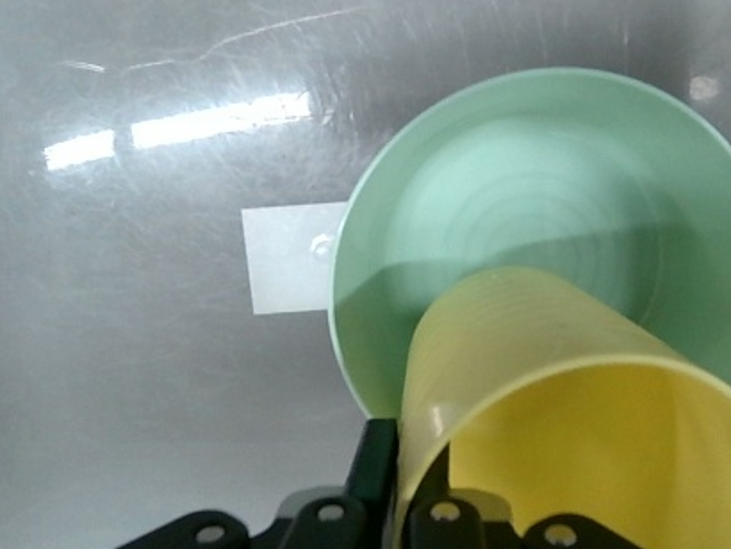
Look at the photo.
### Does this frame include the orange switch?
no

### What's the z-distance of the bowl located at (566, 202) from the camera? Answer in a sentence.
Seen from the camera, the bowl located at (566, 202) lies at a depth of 0.223 m.

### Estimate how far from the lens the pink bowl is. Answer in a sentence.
No pink bowl in view, so I can't say.

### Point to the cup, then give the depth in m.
(603, 453), 0.194 m

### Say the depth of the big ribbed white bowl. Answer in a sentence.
This photo doesn't show any big ribbed white bowl.

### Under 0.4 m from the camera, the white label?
yes

